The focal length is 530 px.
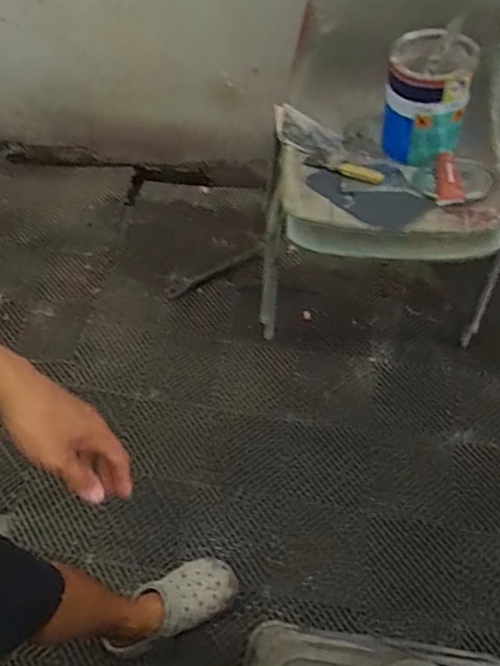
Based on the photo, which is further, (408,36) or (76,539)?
(76,539)

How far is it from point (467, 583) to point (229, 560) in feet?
1.699

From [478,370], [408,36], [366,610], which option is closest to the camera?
[408,36]

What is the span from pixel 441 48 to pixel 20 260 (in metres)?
1.293

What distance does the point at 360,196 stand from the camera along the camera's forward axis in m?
1.023

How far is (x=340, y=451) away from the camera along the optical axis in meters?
1.315

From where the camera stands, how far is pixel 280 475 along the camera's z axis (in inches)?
50.40

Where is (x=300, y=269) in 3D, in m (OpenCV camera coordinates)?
(0.153, -0.192, 1.600)

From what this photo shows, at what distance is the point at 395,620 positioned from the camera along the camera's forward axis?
1.094 m

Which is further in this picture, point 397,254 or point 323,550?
point 323,550

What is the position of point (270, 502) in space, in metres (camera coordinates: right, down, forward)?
(0.047, 0.395, 1.236)

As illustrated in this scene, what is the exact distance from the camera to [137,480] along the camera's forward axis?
1.265 metres

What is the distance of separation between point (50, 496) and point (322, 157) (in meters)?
0.977

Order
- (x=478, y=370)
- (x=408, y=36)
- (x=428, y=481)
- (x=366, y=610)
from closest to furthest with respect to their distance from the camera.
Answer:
(x=408, y=36)
(x=366, y=610)
(x=428, y=481)
(x=478, y=370)

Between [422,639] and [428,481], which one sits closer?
[422,639]

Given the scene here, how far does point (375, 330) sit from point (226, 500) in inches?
23.46

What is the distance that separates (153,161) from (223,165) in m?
0.256

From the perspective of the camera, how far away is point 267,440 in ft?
4.356

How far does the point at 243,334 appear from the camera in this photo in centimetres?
148.3

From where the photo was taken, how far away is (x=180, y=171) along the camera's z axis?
1.786m

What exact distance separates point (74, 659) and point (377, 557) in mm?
668

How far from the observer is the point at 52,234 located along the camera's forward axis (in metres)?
1.729

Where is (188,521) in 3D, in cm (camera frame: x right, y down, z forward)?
(-14.1, 43.5, 122.7)
